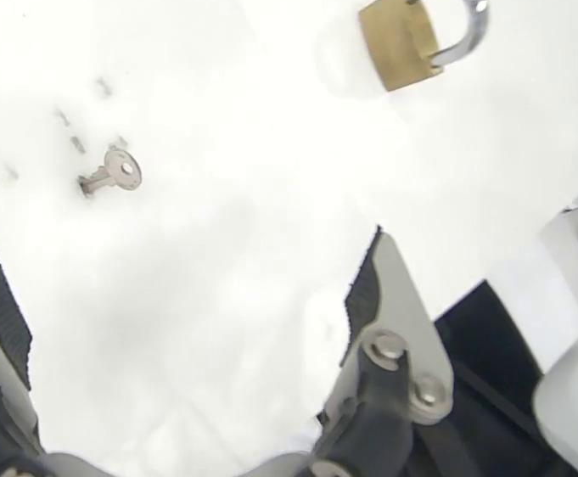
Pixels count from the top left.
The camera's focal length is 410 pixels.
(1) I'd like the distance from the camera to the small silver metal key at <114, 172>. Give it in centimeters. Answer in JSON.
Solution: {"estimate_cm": 17.6}
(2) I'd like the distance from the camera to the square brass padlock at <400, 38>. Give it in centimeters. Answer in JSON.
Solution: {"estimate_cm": 20.4}
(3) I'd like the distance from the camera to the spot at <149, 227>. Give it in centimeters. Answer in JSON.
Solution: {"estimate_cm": 18.9}
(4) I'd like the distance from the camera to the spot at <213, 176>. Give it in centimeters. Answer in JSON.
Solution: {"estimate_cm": 19.9}
